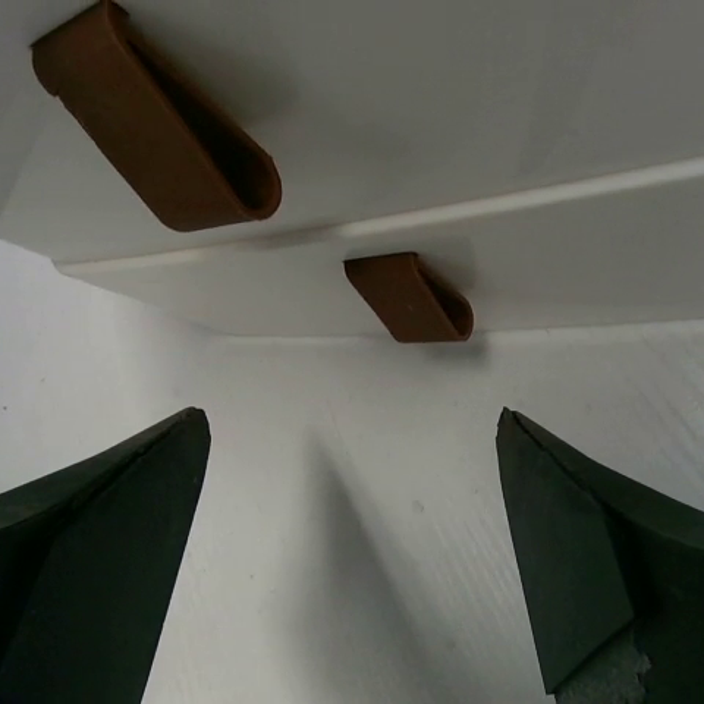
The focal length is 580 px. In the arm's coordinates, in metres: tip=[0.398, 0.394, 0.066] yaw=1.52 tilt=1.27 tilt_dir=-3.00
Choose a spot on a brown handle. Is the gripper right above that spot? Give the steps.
Brown handle: at (201, 175)
Spot straight below the gripper: (430, 451)
Error right in the picture ≈ 0.021 m (measured in the arm's xy plane; from this camera angle, the point appears left of the landing spot)
Error up in the picture ≈ 0.023 m
Picture right, in the arm's axes = (cos(yaw), sin(yaw)) = (cos(1.52), sin(1.52)) = (0.051, 0.999)
Picture up, in the arm's axes = (-sin(yaw), cos(yaw)) = (-0.999, 0.051)
Move = error right × picture right + error up × picture up = 0.021 × (0.051, 0.999) + 0.023 × (-0.999, 0.051) = (-0.022, 0.022) m
Goal = tip + move = (0.398, 0.394) + (-0.022, 0.022) = (0.376, 0.416) m
Distance to move = √((-0.022)² + 0.022²) = 0.031 m
Lined up (within 0.02 m)? 0.031 ≥ 0.02, so no
